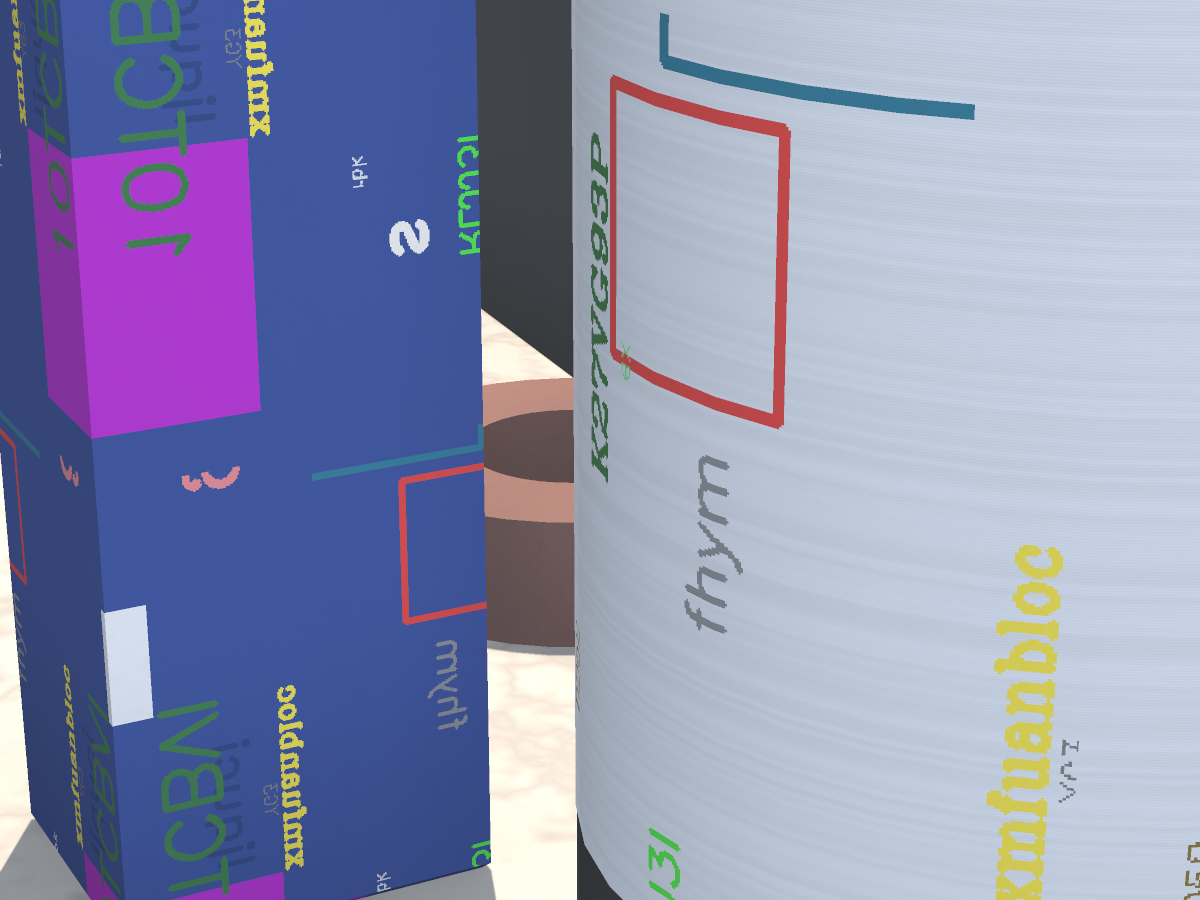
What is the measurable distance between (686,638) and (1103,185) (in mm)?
52

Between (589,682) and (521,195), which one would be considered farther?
(521,195)

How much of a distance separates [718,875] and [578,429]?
0.040 metres

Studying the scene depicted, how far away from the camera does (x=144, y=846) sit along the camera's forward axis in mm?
289

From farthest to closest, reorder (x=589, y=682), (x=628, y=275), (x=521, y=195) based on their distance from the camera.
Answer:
(x=521, y=195) > (x=589, y=682) > (x=628, y=275)

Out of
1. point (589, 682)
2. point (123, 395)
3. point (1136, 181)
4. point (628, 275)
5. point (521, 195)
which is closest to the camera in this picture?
point (1136, 181)

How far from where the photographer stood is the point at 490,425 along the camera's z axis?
404 mm

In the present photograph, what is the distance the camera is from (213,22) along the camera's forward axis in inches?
10.38

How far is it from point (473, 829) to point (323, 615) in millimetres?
36

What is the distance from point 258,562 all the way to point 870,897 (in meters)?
0.103

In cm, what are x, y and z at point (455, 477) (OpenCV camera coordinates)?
(-1.6, 0.3, 29.3)

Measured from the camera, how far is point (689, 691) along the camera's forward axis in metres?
0.210

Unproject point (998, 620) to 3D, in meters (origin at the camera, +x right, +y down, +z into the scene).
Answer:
(0.029, 0.012, 0.192)

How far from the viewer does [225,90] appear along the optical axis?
267 millimetres

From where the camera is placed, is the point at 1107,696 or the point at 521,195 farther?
the point at 521,195

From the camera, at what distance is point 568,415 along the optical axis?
1.346 ft

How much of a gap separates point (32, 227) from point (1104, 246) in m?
0.137

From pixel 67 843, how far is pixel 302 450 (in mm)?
62

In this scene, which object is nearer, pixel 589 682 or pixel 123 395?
pixel 589 682

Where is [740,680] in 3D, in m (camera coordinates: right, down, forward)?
(0.011, 0.018, 0.205)

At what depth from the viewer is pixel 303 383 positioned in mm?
281

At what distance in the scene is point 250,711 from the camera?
0.952ft

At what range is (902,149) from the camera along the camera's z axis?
18.3 centimetres
